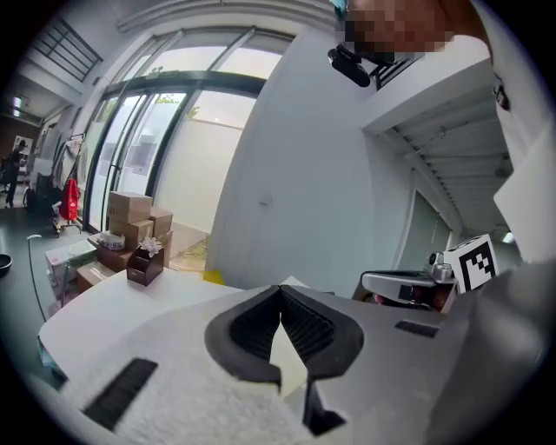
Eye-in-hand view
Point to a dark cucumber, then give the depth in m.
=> Not in the image.
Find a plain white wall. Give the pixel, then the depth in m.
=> (x=286, y=173), 1.10 m
